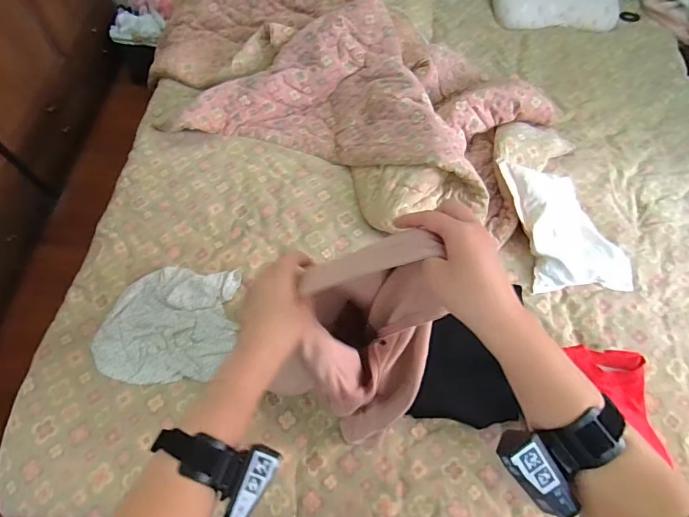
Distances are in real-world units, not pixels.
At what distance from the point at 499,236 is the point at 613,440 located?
0.811 m

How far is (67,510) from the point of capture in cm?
82.9

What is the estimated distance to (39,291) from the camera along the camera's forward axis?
1555mm

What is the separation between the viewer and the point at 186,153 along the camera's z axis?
1.204 meters

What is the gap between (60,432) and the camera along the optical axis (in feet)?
2.914

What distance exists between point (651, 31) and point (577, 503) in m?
1.687

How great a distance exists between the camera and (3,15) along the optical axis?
3.974 feet

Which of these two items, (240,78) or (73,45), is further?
(73,45)

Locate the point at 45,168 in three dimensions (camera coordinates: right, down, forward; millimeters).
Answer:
(-1108, -334, 1498)

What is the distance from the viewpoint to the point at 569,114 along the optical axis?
131.8 centimetres

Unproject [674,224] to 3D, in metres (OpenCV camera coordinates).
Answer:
(0.874, -0.094, 1.150)

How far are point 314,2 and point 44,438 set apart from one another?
137.5cm

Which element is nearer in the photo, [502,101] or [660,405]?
[660,405]

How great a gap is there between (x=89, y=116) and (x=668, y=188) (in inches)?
80.21

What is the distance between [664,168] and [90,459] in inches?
64.17

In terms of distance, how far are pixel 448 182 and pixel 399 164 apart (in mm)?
144

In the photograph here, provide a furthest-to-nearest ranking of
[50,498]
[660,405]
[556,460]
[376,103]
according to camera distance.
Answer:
[376,103] → [660,405] → [50,498] → [556,460]

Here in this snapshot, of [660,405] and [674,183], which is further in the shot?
[674,183]

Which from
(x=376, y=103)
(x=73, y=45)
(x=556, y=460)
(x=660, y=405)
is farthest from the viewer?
(x=73, y=45)

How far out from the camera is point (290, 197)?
1162 millimetres

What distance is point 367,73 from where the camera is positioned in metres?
1.221

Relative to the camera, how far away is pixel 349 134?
47.41 inches

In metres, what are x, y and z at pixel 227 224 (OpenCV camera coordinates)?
(-0.320, -0.095, 1.133)
